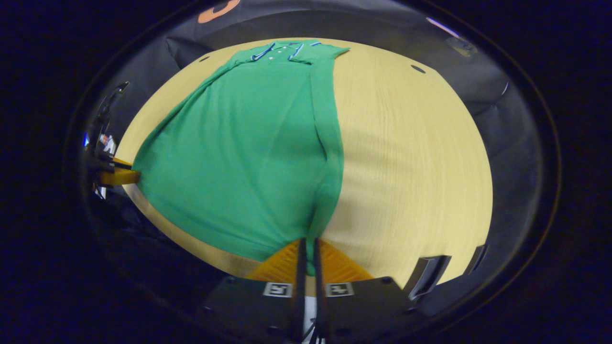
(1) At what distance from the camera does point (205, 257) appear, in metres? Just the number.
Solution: 0.129
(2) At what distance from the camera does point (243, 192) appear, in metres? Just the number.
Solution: 0.148
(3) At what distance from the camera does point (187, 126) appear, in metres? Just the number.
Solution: 0.179
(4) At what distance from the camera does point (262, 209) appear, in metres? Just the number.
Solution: 0.142
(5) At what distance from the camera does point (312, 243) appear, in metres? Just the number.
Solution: 0.130
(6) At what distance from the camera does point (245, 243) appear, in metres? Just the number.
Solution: 0.134
